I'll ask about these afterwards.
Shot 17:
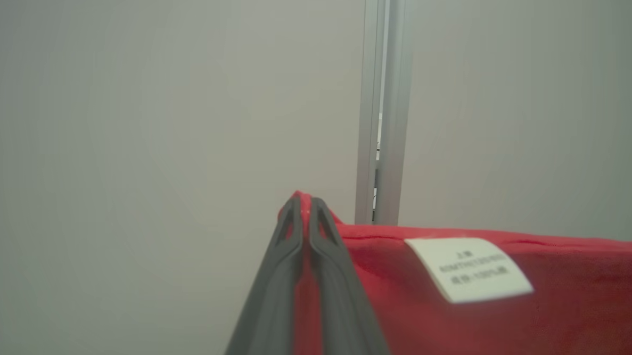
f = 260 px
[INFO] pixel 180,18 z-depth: 32.3 cm
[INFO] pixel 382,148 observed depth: 41.5 cm
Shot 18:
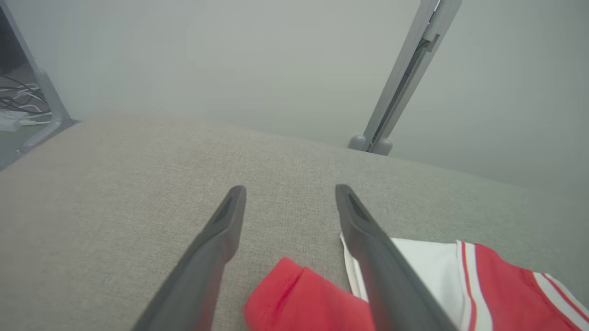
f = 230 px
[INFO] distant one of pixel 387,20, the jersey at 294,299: Pixel 387,20
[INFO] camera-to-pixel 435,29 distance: 44.2 cm
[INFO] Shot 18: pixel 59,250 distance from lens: 17.1 cm
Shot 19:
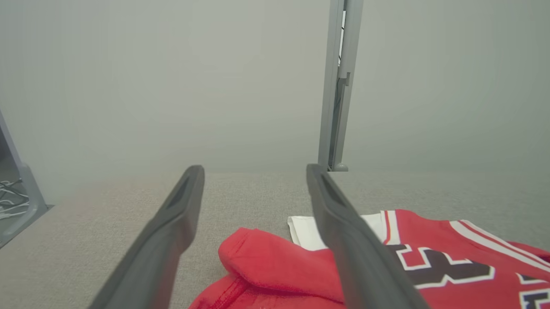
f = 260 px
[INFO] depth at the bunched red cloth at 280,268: 20.2 cm
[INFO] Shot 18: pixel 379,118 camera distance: 58.9 cm
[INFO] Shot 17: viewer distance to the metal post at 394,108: 40.6 cm
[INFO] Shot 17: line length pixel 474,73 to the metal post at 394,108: 13.2 cm
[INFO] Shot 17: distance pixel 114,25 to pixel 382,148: 39.5 cm
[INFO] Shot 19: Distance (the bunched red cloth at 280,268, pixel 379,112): 61.8 cm
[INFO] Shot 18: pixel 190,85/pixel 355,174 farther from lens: Pixel 190,85
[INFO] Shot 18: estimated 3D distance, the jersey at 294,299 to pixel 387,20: 52.7 cm
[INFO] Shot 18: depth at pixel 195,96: 61.7 cm
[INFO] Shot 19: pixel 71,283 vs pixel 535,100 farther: Pixel 535,100
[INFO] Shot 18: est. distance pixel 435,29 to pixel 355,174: 39.3 cm
